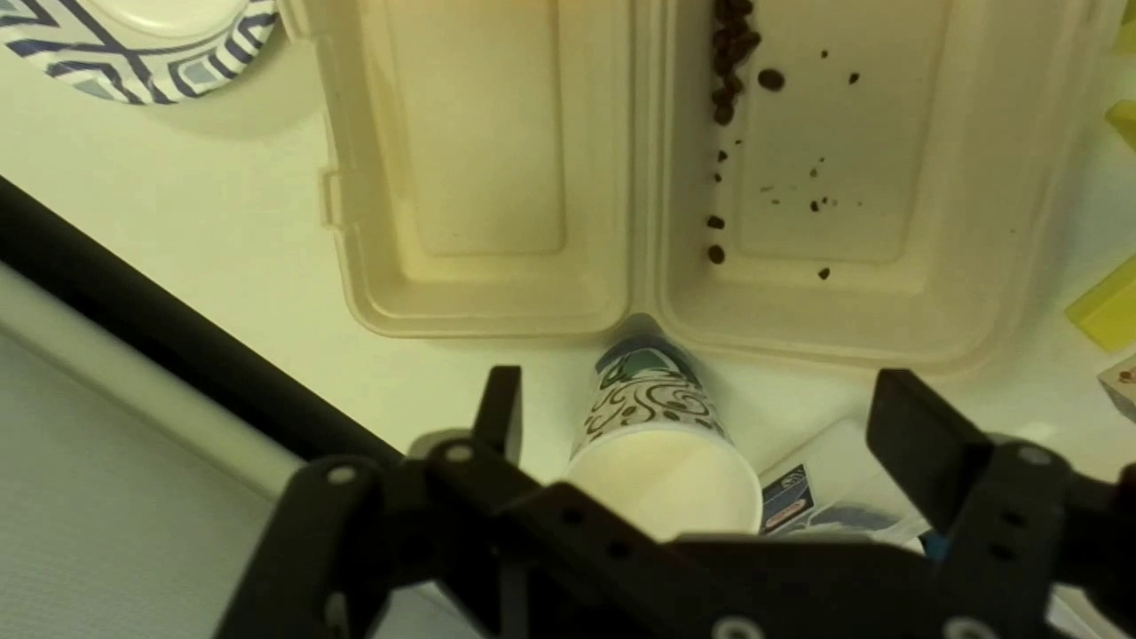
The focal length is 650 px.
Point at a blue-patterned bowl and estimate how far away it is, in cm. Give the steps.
Location: (136, 60)
Edges: (13, 52), (257, 52)
Size in the image = 257 - 13 = 244 px
Physical size ~ 10.2 cm
Depth = focal length * physical size / size in the image = 650 * 10.2 / 244 = 27.2 cm
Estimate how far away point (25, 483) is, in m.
0.332
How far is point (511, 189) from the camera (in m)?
0.328
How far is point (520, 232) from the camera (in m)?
0.338
